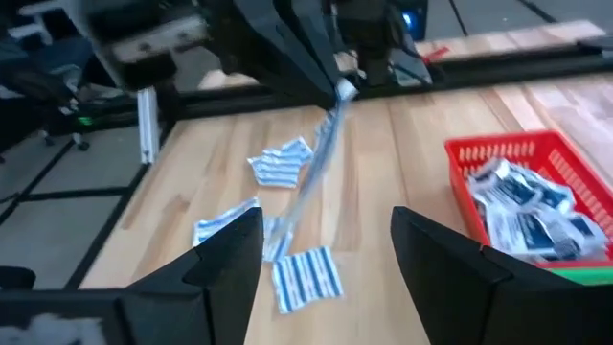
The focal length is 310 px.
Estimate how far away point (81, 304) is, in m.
0.035
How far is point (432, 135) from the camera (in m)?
0.428
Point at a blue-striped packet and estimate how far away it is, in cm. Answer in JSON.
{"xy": [305, 272], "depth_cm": 31.3}
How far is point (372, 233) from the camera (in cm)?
33.5
